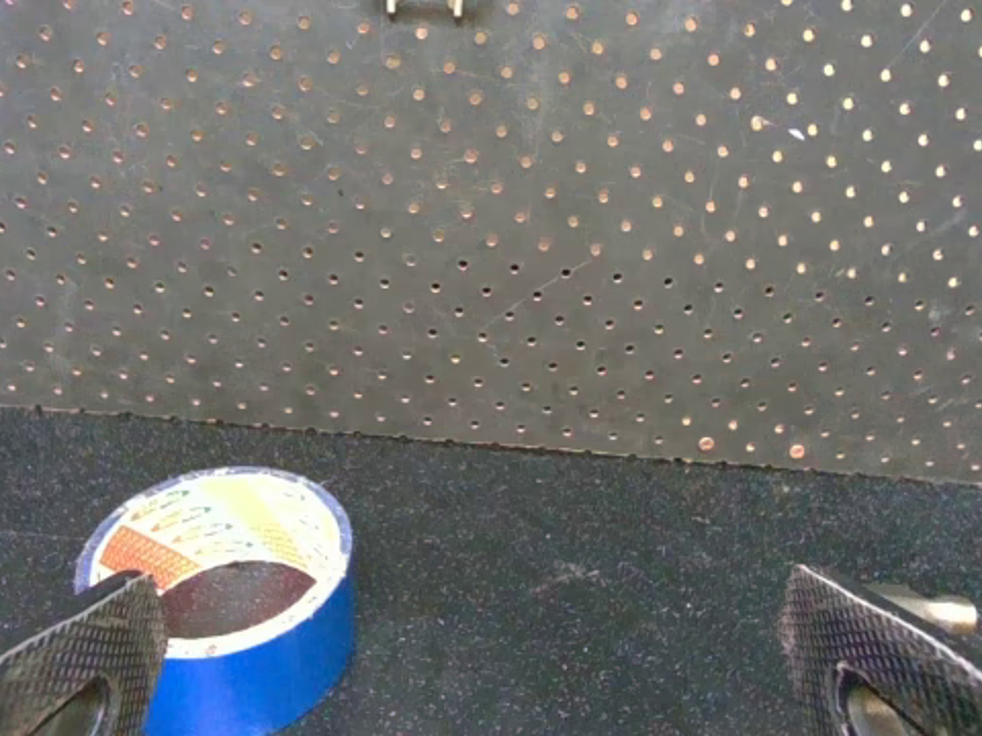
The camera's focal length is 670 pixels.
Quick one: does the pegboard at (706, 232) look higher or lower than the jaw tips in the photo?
higher
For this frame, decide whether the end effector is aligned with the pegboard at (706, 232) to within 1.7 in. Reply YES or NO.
NO
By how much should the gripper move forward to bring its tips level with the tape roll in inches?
approximately 5.1 in
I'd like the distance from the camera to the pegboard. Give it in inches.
approximately 12.6 in
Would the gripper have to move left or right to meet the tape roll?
left
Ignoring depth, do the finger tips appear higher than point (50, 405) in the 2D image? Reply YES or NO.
NO
